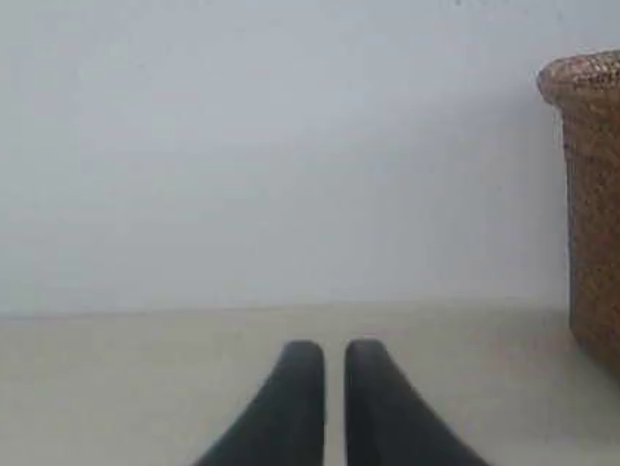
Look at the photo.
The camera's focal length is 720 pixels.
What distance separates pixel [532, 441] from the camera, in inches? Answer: 19.5 inches.
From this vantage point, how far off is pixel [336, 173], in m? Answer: That's 0.671 metres.
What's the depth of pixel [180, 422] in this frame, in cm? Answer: Maybe 54.0 centimetres.
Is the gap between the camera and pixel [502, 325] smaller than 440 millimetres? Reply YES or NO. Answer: NO
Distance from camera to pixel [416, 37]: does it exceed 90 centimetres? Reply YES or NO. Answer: NO
